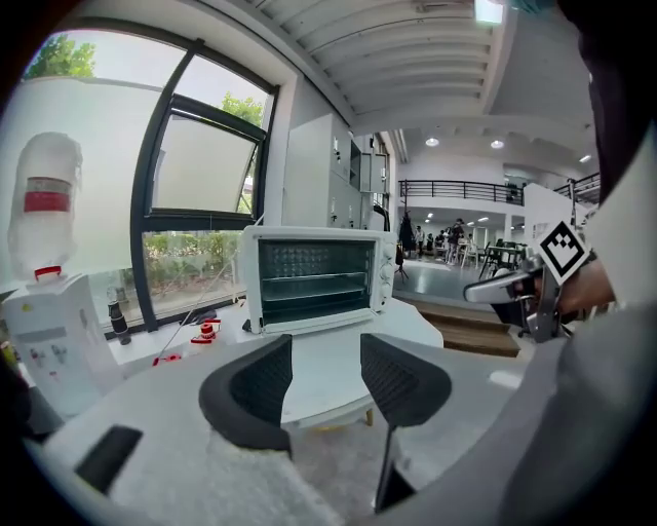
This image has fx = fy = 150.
1. Distance between the surface at (454, 199) and the surface at (359, 306) please
(in meters)
Looks like 7.371 metres.
2. How far into the scene is the surface at (350, 349), counting from the camera, in meters?
Depth: 0.314 metres.
3. Which would the camera see as farther away: the surface at (201, 278) or the surface at (256, 257)?
The surface at (201, 278), I'd say.
4. How far off is the surface at (454, 199) from whoever took this picture, in meters?
It's 5.130 metres away.
5. Say the depth of the surface at (437, 183). (in meters)
Its depth is about 5.361 metres.
6. distance from camera to the surface at (305, 289), in meters?
The depth is 0.425 metres.
7. I'm wondering how far the surface at (256, 257) is from the surface at (201, 278). (in meters)
That's roughly 1.105 metres.
8. What distance separates the surface at (359, 306) from the camera, in meters?
It's about 0.467 metres away.
